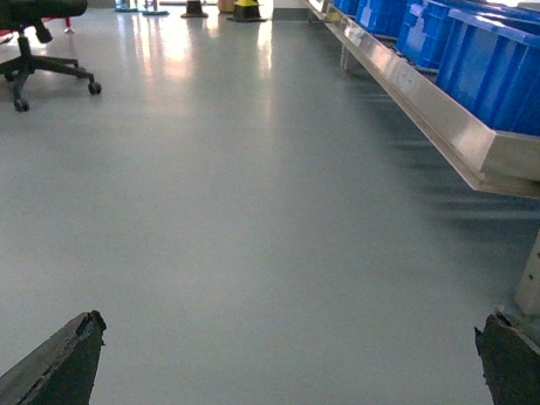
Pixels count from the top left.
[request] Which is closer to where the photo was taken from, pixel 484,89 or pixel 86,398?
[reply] Pixel 86,398
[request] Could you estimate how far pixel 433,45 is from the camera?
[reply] 1.222m
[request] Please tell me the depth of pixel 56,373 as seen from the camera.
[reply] 0.080m
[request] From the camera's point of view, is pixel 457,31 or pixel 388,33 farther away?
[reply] Pixel 388,33
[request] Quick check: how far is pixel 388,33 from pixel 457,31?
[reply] 0.641m
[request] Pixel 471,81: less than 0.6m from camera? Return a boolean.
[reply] False
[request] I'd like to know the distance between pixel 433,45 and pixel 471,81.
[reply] 0.316m
